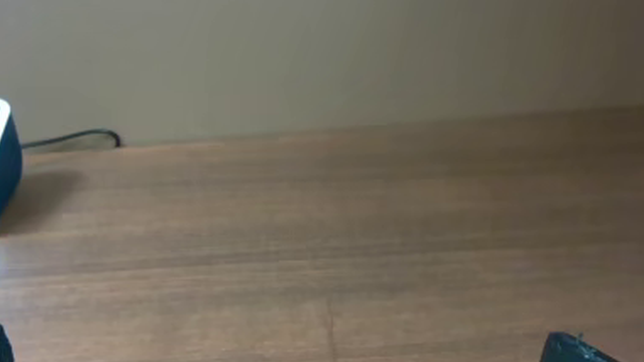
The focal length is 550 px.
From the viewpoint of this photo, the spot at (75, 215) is 19 inches away.
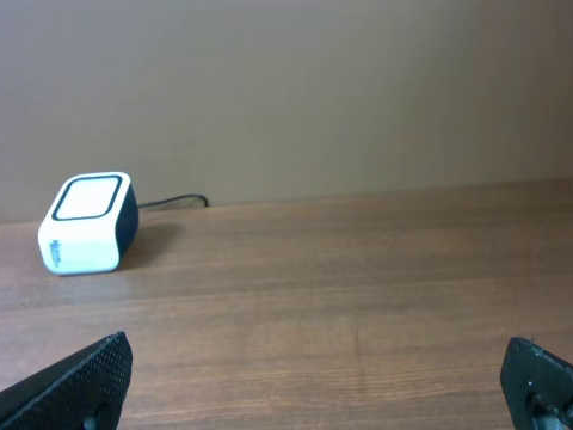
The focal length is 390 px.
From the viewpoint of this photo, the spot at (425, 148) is 24 inches away.
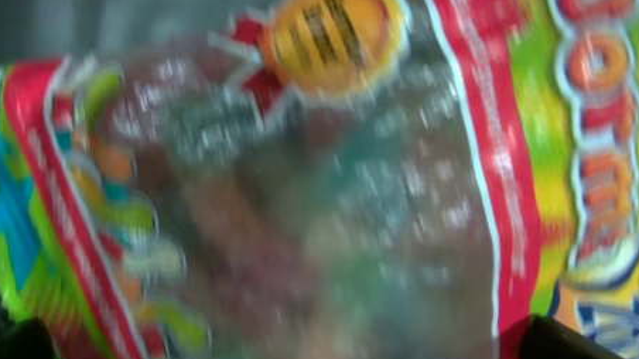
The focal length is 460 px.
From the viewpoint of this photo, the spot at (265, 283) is 4 inches away.
